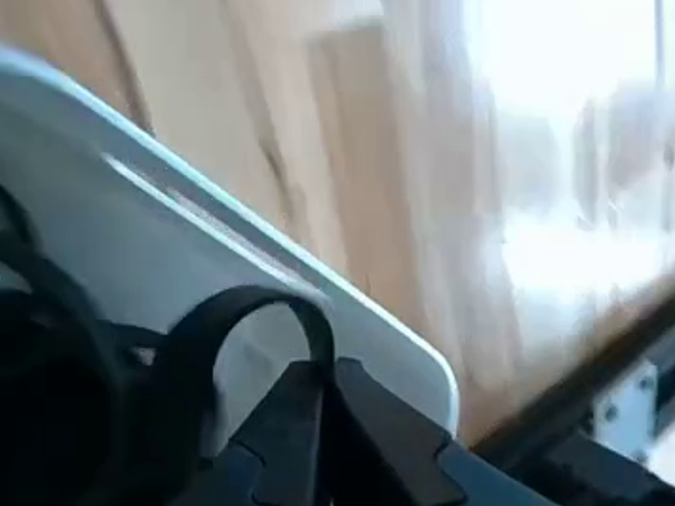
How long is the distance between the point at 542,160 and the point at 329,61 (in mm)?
124

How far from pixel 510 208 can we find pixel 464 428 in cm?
10.5

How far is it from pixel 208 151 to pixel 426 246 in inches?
4.07

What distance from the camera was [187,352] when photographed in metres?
0.140

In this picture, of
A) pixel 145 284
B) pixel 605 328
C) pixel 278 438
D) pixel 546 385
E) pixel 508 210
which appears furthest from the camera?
pixel 605 328

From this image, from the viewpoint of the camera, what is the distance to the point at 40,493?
0.142 metres

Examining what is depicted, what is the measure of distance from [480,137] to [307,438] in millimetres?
201

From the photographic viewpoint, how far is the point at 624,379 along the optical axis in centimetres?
33.4

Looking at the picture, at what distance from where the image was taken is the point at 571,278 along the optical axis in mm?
320

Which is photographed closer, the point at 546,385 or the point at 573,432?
the point at 573,432

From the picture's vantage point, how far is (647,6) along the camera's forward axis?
0.299 meters

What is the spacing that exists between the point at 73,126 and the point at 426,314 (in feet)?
0.524

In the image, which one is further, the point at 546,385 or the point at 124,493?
the point at 546,385

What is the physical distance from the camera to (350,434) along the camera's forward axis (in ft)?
0.269

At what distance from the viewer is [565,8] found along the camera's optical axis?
0.872 ft

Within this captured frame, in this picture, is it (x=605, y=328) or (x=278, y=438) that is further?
(x=605, y=328)

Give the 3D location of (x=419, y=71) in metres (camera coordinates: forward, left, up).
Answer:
(0.225, -0.028, 0.064)

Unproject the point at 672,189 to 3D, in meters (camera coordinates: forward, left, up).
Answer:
(0.357, -0.179, 0.034)

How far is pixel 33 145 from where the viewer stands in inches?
5.84

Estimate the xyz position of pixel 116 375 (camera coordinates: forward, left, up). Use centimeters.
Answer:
(14.0, 5.2, -2.9)

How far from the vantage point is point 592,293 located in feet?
1.097

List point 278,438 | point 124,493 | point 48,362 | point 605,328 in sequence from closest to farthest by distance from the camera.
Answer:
point 278,438 → point 124,493 → point 48,362 → point 605,328

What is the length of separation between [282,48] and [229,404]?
116 millimetres
